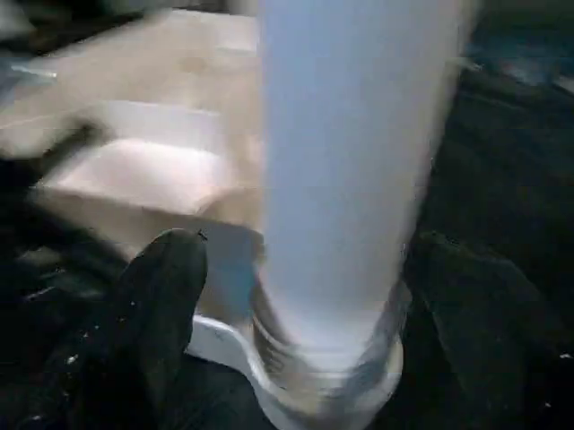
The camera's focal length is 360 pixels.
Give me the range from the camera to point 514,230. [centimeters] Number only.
22.1
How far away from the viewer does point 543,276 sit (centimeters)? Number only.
19.1
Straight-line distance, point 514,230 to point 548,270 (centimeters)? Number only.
3.4
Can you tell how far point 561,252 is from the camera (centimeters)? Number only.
20.6
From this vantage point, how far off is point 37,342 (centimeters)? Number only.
15.7
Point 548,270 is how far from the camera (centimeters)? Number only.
19.5
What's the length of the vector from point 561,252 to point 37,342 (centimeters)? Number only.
28.0
